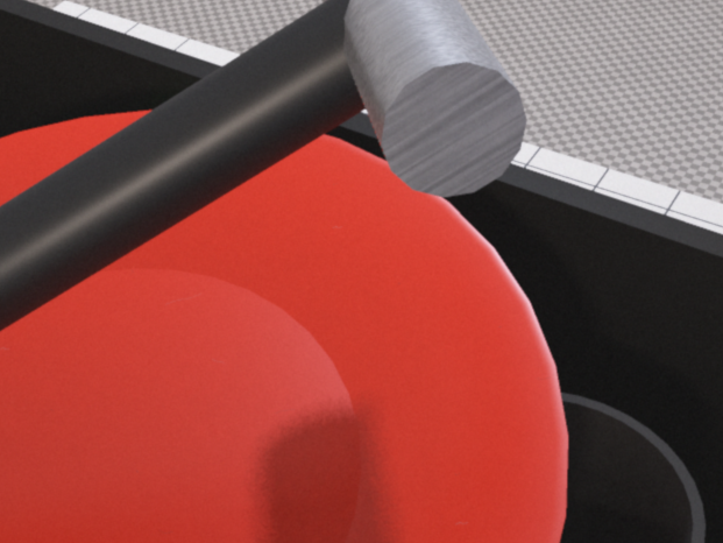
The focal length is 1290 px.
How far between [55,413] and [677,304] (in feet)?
0.60

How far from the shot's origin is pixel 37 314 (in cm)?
37.8

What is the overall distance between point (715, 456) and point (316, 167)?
158mm

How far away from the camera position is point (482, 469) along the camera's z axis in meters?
0.32

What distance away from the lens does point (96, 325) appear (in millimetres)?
373

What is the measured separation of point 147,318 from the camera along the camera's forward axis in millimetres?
373

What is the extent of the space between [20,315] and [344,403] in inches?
3.76

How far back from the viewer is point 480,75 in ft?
0.76

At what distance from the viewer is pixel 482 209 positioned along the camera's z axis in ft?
1.34

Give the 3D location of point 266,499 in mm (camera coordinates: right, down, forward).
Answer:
(-25, 59, 332)

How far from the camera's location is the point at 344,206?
1.244ft

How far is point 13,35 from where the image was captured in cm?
48.1

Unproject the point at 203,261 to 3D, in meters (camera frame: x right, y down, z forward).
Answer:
(-0.047, -0.003, 0.383)

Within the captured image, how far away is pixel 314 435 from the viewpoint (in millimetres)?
343

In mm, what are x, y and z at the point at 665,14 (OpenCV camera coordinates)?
(595, -504, 2561)
